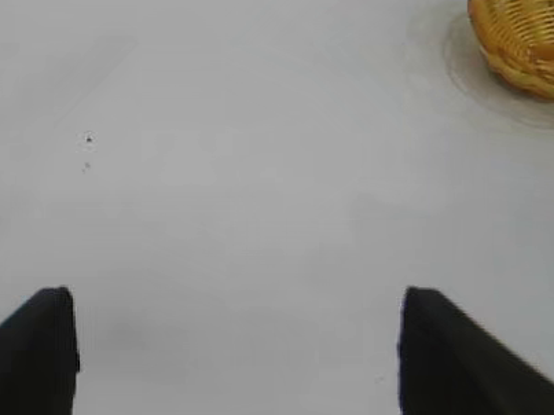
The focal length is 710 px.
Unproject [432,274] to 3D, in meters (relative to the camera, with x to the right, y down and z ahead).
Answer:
(0.073, 0.031, 0.341)

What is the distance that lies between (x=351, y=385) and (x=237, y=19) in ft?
0.78

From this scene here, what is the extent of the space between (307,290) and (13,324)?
23.9cm

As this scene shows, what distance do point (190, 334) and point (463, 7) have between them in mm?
272

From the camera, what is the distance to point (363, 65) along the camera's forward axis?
41.8 cm

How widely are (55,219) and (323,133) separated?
0.15 m

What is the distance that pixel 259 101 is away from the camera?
399mm

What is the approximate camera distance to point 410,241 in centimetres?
35.1

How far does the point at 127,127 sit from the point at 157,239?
75mm

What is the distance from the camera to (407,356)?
0.391 ft

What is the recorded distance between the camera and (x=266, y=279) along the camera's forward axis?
0.34 meters

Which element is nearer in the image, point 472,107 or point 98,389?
point 98,389

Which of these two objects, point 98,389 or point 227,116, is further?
point 227,116

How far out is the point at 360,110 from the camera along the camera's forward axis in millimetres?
397

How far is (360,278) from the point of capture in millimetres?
338

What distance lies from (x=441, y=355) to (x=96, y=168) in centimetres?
29.3

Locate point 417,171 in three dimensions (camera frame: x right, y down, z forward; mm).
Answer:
(73, -19, 375)

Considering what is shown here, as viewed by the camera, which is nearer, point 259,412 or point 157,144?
point 259,412

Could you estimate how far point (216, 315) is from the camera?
32.6 centimetres

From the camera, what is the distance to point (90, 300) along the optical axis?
0.33 meters

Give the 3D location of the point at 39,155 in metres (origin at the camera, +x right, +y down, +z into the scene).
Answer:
(-0.127, -0.027, 0.372)
